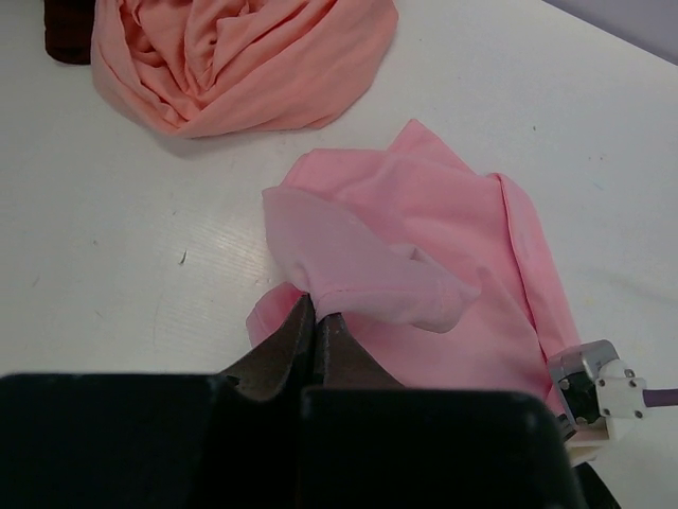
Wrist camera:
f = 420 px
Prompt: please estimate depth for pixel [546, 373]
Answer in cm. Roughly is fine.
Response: Approximately 37 centimeters.

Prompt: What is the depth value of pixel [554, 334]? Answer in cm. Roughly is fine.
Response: It's 37 centimeters away.

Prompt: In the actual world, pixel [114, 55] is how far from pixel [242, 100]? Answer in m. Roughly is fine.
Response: I'd say 0.10 meters.

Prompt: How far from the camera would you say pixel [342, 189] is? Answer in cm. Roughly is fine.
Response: That's 36 centimeters.

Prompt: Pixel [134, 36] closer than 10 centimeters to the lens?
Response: No.

